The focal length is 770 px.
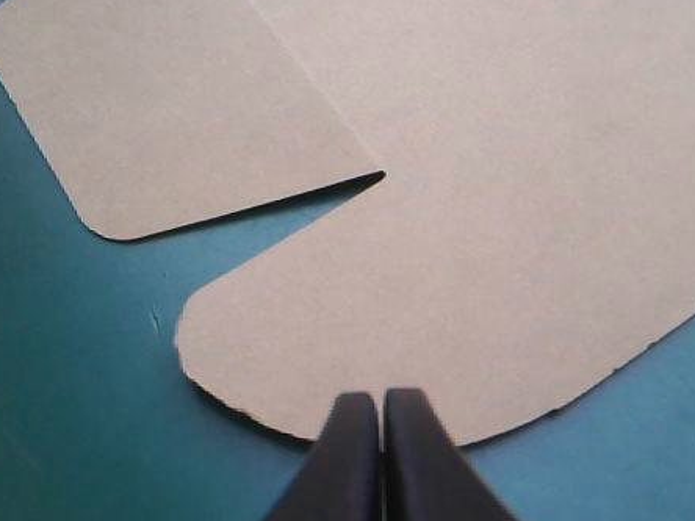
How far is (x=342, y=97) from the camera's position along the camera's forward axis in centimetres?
28.4

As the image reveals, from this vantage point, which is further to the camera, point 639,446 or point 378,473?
point 639,446

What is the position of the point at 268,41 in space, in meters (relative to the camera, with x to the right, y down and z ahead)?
(-0.030, -0.084, 0.295)

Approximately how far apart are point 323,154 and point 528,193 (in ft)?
0.24

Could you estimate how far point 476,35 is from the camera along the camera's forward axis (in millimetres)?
296

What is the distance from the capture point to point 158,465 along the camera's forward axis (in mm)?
228

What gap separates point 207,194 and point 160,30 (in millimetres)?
76

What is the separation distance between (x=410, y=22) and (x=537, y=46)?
0.05m

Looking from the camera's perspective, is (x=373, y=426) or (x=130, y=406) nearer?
(x=373, y=426)

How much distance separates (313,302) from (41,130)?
0.12 m

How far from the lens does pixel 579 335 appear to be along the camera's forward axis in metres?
0.24

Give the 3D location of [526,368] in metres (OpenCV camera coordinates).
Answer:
(0.055, 0.033, 0.238)

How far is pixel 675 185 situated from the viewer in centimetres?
26.4

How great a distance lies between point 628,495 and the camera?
0.22m

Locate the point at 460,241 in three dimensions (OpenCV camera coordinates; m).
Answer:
(0.038, -0.006, 0.257)

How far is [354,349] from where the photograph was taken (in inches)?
9.52

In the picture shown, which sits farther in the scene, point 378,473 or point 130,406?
point 130,406

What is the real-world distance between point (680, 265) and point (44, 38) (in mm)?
243

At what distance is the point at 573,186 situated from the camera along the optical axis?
265mm

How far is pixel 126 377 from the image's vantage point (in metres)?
0.24

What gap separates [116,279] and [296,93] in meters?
0.09
